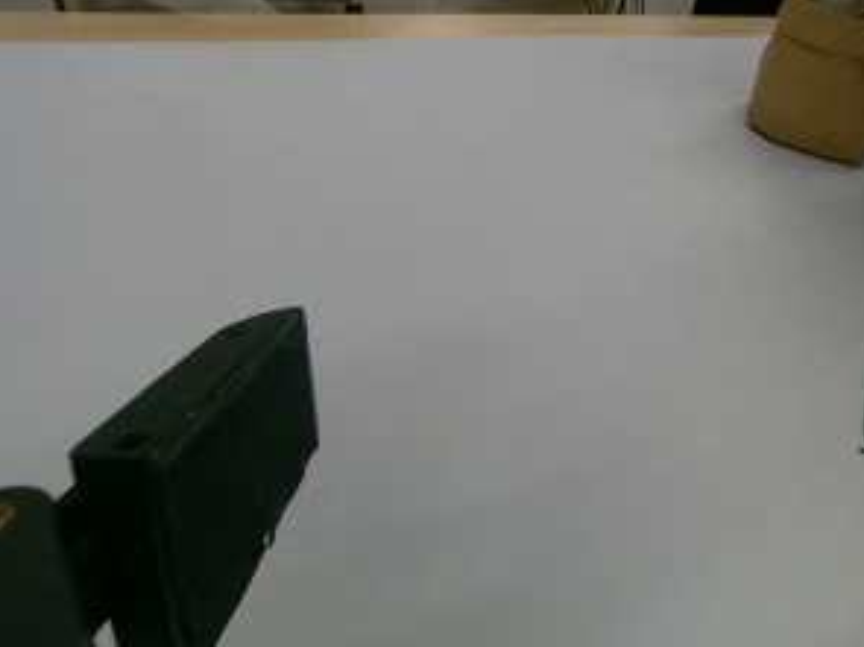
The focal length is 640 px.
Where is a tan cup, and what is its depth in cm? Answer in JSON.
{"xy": [833, 65], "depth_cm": 33.5}
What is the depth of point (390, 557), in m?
0.158
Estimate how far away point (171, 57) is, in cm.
33.0
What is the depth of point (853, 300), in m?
0.271
